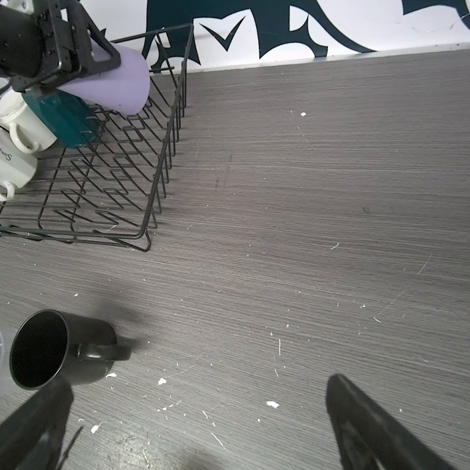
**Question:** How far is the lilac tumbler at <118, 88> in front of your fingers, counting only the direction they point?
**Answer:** 13 inches

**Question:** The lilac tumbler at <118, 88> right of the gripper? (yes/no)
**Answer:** No

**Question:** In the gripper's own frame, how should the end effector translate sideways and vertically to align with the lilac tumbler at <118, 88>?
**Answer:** Left 5 inches / up 4 inches

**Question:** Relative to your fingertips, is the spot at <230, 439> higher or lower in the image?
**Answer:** Lower

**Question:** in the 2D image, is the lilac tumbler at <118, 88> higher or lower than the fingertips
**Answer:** Higher

